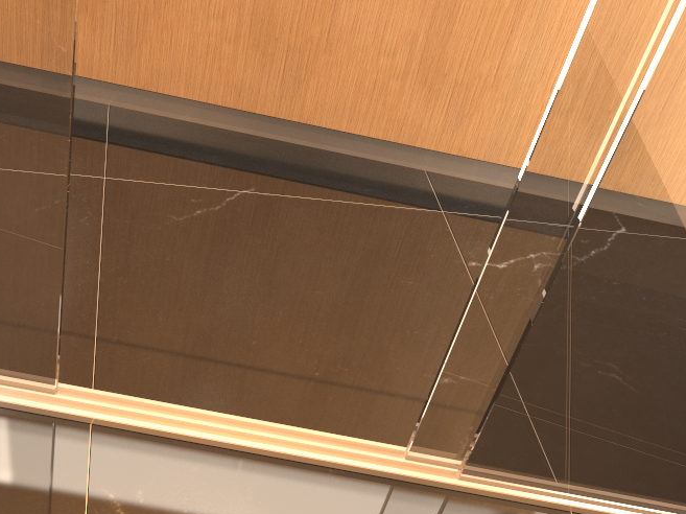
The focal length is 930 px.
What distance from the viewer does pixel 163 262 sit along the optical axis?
2.31 metres

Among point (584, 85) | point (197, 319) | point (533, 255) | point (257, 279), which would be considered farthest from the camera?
point (257, 279)

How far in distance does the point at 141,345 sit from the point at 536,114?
142 centimetres

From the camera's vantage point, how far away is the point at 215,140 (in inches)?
112

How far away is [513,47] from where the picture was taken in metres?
2.70

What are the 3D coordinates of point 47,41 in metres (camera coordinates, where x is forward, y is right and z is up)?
(1.41, -0.45, 0.33)

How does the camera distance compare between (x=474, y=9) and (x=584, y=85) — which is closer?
(x=584, y=85)

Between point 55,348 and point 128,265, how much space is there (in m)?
0.51

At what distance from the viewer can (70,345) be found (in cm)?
200

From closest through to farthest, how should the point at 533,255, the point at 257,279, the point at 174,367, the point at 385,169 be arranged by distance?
the point at 533,255 → the point at 174,367 → the point at 257,279 → the point at 385,169

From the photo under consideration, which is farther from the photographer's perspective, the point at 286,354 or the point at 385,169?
the point at 385,169

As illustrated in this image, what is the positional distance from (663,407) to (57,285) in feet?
3.83

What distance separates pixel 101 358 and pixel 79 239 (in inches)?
17.1

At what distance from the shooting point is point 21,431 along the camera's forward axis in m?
1.78

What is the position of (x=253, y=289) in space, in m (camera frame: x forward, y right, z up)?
(2.31, -0.23, -0.08)

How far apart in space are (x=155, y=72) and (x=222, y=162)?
0.33 m

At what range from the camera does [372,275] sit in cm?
248

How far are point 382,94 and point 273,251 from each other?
64 cm

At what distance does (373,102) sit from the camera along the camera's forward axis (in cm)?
280

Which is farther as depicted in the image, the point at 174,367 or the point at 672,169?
the point at 174,367

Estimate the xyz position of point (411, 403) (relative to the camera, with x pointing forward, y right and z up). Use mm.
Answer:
(2111, 156, -335)

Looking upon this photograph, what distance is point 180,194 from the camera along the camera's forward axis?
2.57 meters

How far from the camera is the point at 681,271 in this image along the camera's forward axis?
1609mm
